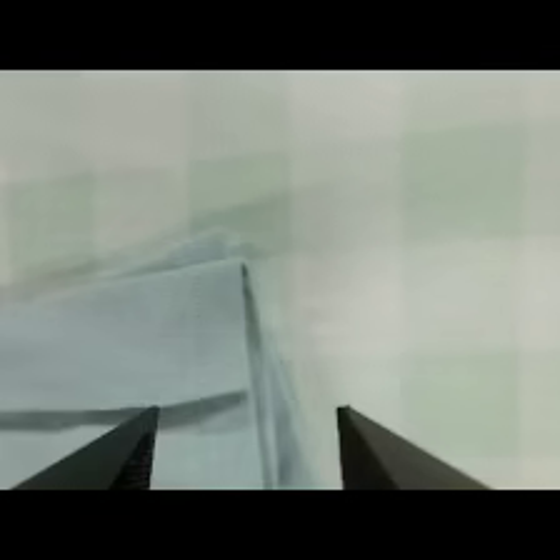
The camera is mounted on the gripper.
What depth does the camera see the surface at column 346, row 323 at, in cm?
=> 20.7 centimeters
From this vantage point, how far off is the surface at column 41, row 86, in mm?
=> 230 millimeters
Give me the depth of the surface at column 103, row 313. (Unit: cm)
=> 23.3 centimeters
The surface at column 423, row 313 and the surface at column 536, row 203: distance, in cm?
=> 5.1 centimeters
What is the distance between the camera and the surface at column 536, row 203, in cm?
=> 19.0 centimeters
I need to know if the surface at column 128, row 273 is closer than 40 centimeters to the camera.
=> Yes
